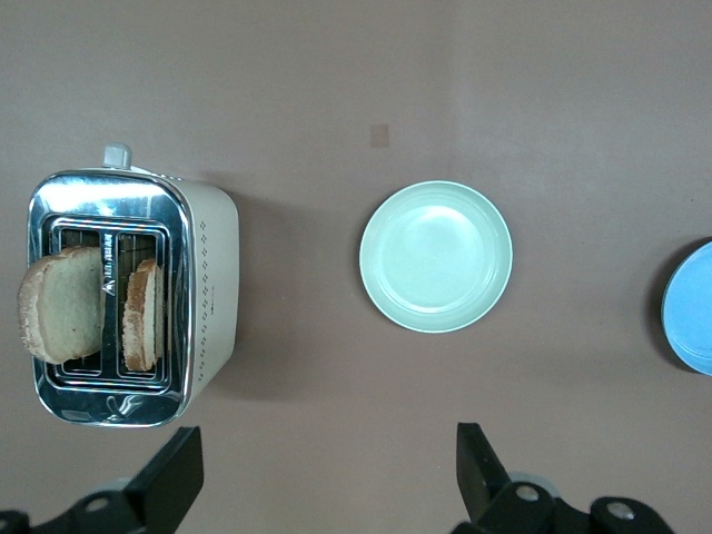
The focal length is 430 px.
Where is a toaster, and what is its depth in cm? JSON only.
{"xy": [131, 211], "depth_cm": 38.7}
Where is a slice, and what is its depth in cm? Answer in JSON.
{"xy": [60, 300], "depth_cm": 37.8}
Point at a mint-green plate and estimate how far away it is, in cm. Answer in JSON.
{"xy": [436, 244], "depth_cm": 57.3}
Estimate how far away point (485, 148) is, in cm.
56.4
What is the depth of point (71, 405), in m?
0.413
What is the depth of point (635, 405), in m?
0.615
